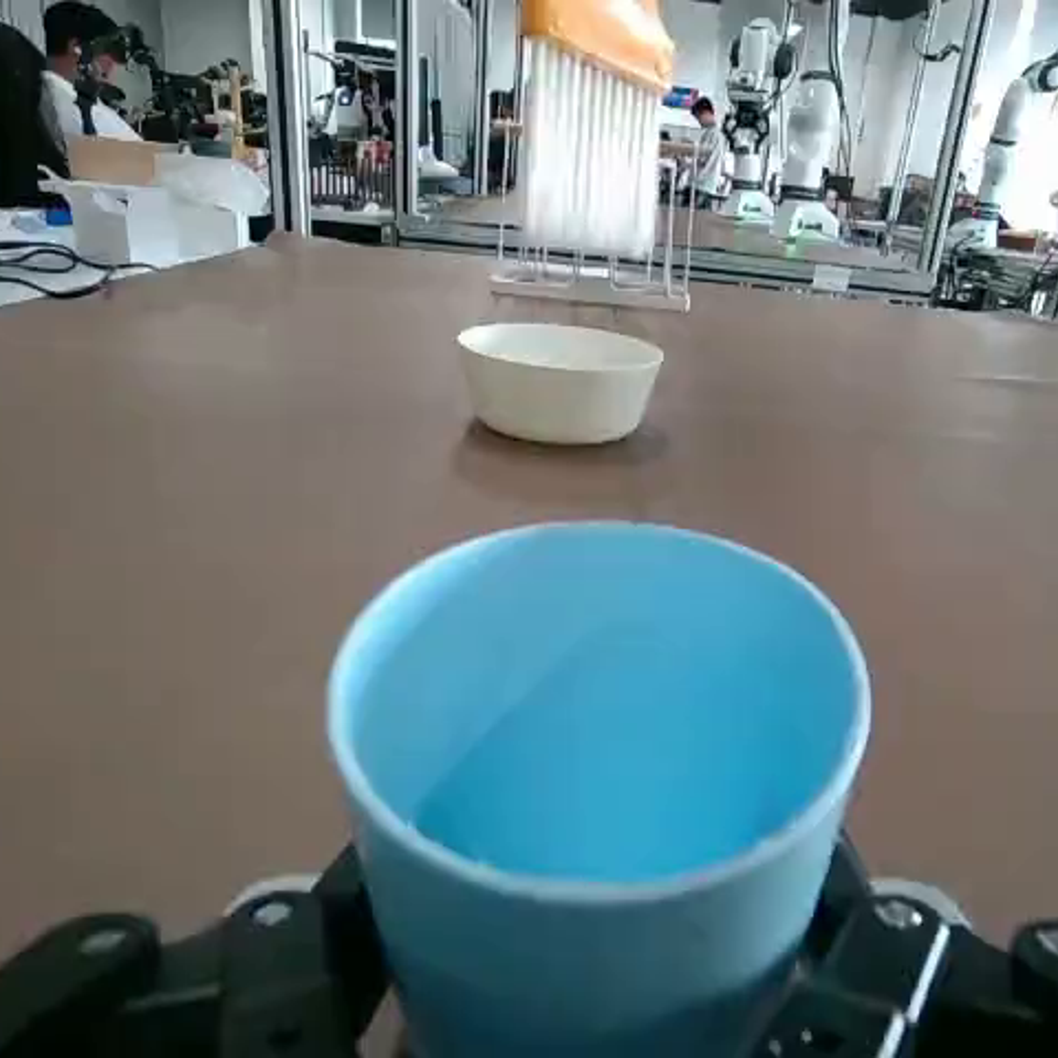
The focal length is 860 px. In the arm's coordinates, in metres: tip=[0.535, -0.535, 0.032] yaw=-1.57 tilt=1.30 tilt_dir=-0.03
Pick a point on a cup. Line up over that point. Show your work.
Cup: pixel (602, 748)
Going straight down, the gripper lands at: (613, 818)
Error right in the image ≈ -0.003 m
Error up in the image ≈ 0.004 m
Image right, in the arm's axes = (cos(yaw), sin(yaw)) = (cos(-1.57), sin(-1.57)) = (0.001, -1.000)
Image up, in the arm's axes = (-sin(yaw), cos(yaw)) = (1.000, 0.001)
Move = error right · image right + error up · image up = -0.003 · (0.001, -1.000) + 0.004 · (1.000, 0.001) = (0.004, 0.003) m
Goal = tip + move = (0.535, -0.535) + (0.004, 0.003) = (0.539, -0.532) m
Length of the move = √(0.004² + 0.003²) = 0.005 m
Lined up before moving (within 0.02 m)? 0.005 < 0.02, so yes
